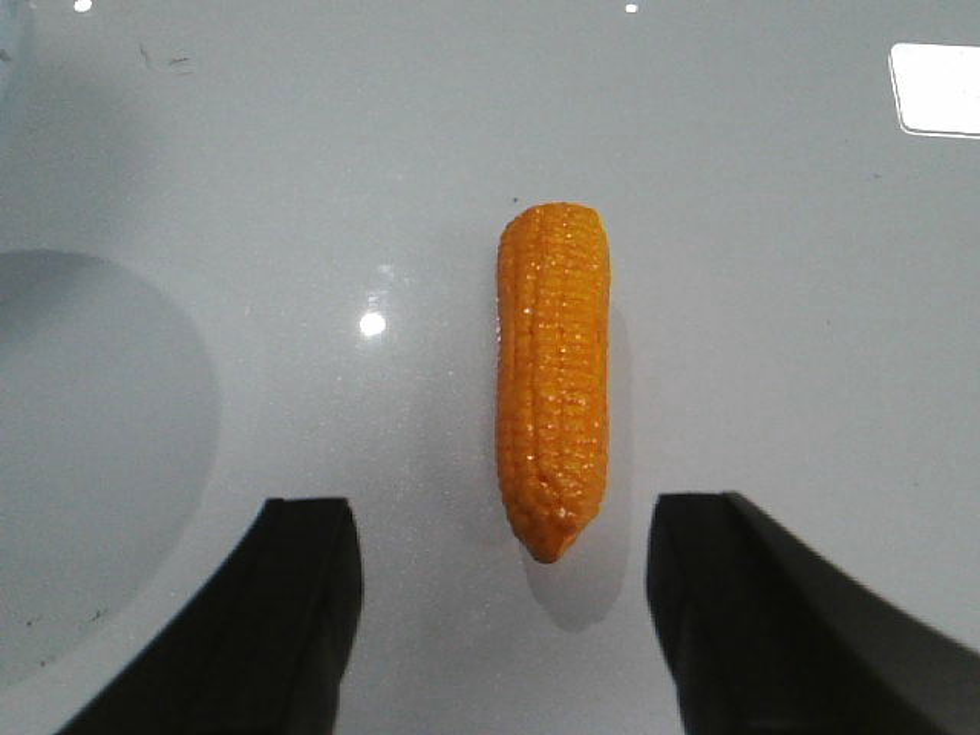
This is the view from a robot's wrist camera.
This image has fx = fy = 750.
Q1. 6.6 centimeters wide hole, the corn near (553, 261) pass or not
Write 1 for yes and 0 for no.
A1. 1

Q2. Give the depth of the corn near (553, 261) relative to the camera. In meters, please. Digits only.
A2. 0.272

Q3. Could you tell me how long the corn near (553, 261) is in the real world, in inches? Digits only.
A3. 5.2

